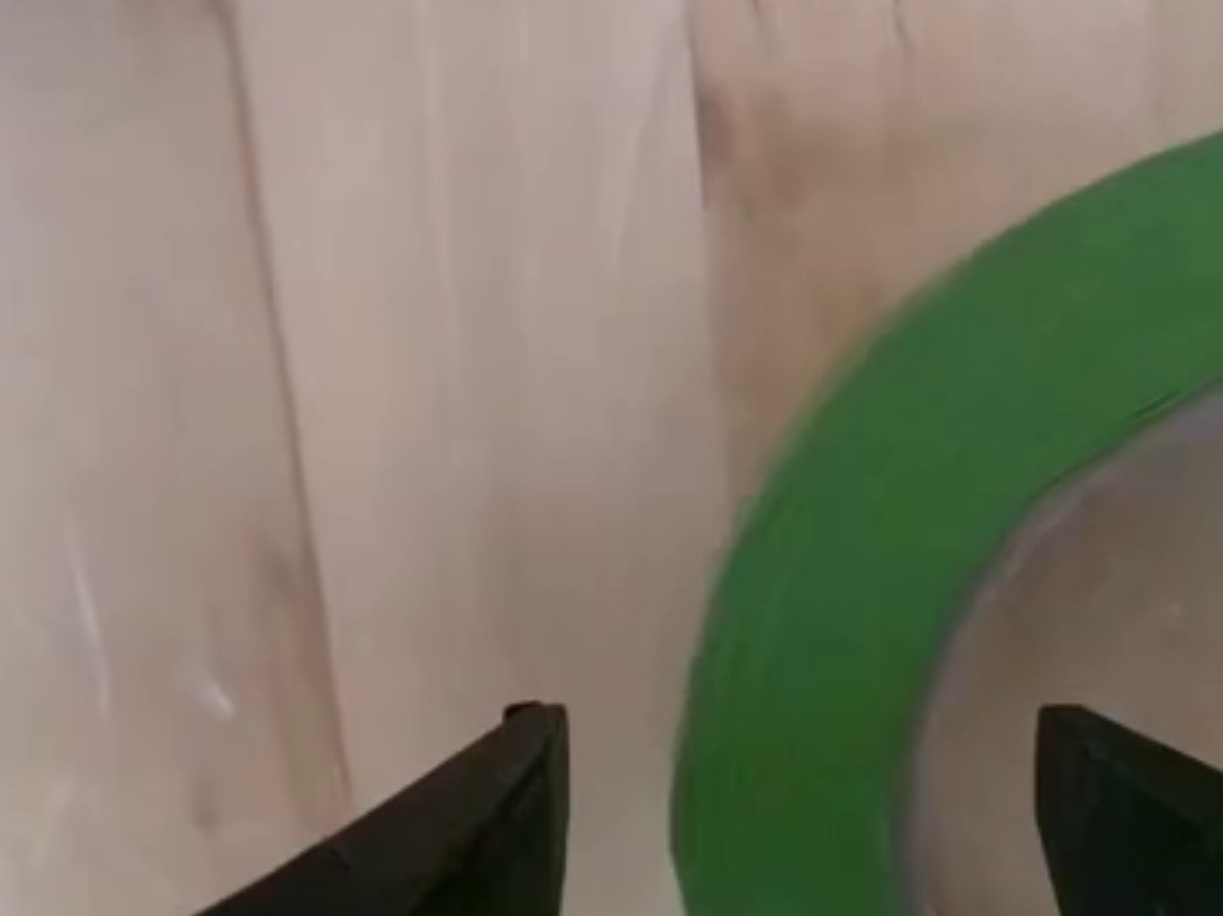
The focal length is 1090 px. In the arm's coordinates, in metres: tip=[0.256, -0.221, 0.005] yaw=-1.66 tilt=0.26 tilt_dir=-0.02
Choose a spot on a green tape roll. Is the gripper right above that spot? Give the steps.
Green tape roll: pixel (1211, 328)
Going straight down, the gripper lands at: (813, 763)
Gap right in the image ≈ 0.031 m
Gap up in the image ≈ 0.041 m
Image right, in the arm's axes = (cos(yaw), sin(yaw)) = (cos(-1.66), sin(-1.66)) = (-0.089, -0.996)
Image up, in the arm's axes = (-sin(yaw), cos(yaw)) = (0.996, -0.089)
Move = gap right * image right + gap up * image up = 0.031 * (-0.089, -0.996) + 0.041 * (0.996, -0.089) = (0.038, -0.035) m
Target = tip + move = (0.256, -0.221) + (0.038, -0.035) = (0.294, -0.256) m
Length of the move = sqrt(0.038^2 + (-0.035)^2) = 0.052 m
Lined up (within 0.02 m)? 0.052 >= 0.02, so no
